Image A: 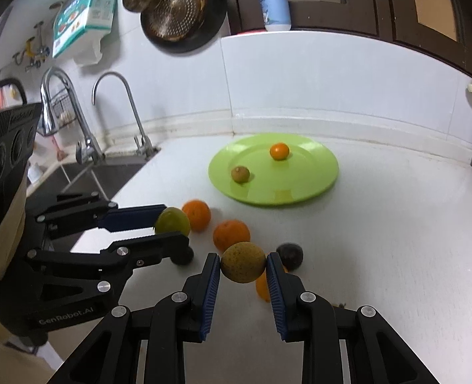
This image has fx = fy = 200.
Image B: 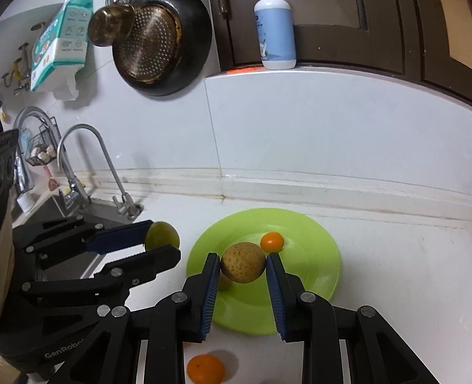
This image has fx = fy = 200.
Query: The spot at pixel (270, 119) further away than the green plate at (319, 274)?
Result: Yes.
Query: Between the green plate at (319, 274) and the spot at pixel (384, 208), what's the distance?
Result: Looks like 208 millimeters.
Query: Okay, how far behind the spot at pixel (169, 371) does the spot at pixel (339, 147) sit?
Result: The gap is 269 millimeters.
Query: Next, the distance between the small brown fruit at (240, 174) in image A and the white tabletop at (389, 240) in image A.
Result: Best guess: 229 millimeters.
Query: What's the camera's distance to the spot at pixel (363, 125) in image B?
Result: 269 millimeters.
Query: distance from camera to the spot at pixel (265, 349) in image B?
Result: Maybe 177 millimeters.
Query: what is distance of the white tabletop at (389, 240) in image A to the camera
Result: Roughly 194 millimeters.
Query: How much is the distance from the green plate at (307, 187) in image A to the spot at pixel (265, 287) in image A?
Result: Straight line: 162 millimeters.
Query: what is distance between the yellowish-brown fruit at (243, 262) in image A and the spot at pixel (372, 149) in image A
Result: It comes to 410 millimeters.
